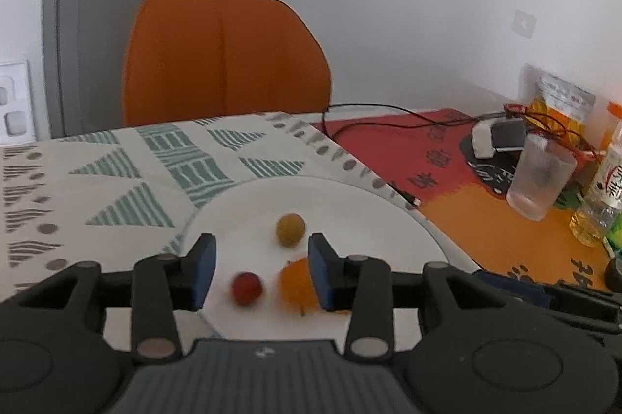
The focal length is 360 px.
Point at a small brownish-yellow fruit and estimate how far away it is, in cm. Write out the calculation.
Position in the image: (290, 229)
Endpoints: (290, 213), (290, 246)
Size in the image = 246 - 213 = 33 px
Physical size ≈ 2.8 cm
Depth = focal length · physical size / size in the image = 360 · 2.8 / 33 = 30.5 cm
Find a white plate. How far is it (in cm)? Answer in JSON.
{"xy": [360, 222], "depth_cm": 31.7}
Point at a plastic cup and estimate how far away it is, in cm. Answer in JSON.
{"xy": [545, 167], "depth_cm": 37.6}
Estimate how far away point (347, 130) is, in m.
0.570
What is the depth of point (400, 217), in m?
0.308
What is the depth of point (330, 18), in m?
1.138
